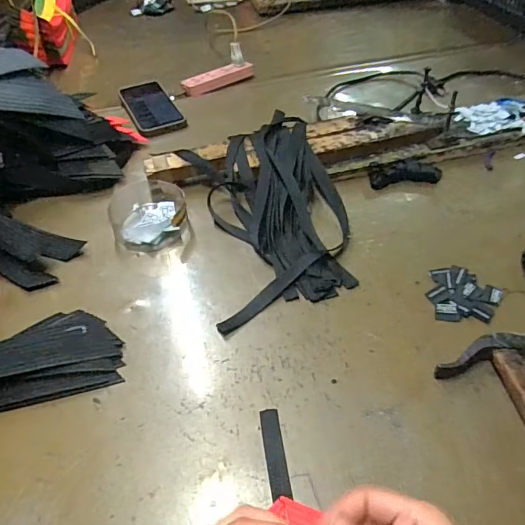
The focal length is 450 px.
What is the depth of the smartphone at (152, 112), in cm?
79.9
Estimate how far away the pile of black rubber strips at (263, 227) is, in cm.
58.2
